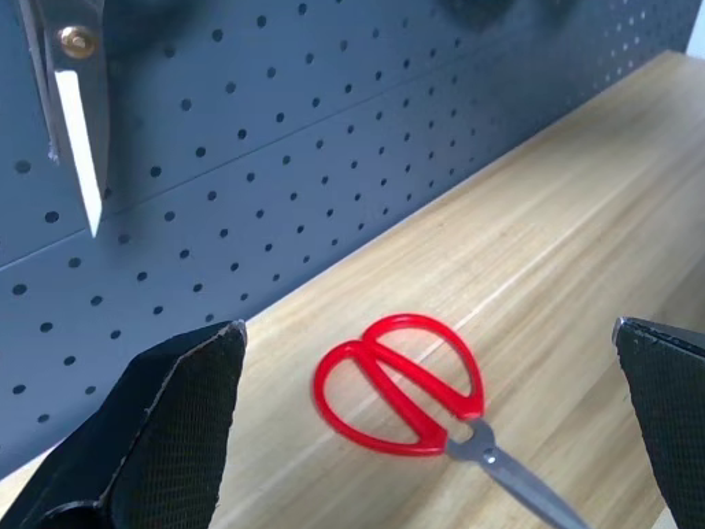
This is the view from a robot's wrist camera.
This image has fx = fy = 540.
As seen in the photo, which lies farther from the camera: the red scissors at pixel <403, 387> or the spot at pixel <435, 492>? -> The red scissors at pixel <403, 387>
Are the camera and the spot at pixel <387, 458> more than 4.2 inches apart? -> Yes
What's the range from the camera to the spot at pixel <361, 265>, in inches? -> 14.3 inches
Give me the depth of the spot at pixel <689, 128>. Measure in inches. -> 18.3 inches
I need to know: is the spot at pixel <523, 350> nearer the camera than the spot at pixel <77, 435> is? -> No
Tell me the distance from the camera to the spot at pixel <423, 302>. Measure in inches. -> 13.1 inches
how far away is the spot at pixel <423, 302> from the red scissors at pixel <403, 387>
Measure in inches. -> 2.5 inches
